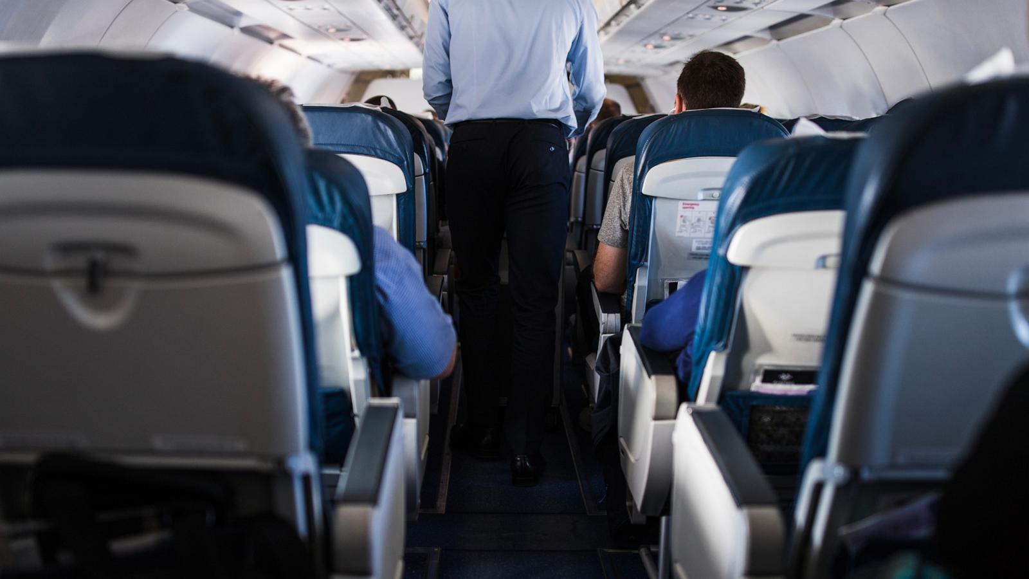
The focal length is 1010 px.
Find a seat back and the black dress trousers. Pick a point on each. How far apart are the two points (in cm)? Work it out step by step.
Seat back: pixel (772, 272), depth: about 213.5 cm
Black dress trousers: pixel (536, 241), depth: about 302.5 cm
Gap in the image plane: about 48.9 cm
Depth gap = 302.5 - 213.5 = 89.0 cm
Straight-line distance = sqrt(gap in the image plane^2 + depth gap^2) = sqrt(48.9^2 + 89.0^2) = 101.5 cm
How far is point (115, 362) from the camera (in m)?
1.64
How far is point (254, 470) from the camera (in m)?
1.71
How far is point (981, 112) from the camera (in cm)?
155.4
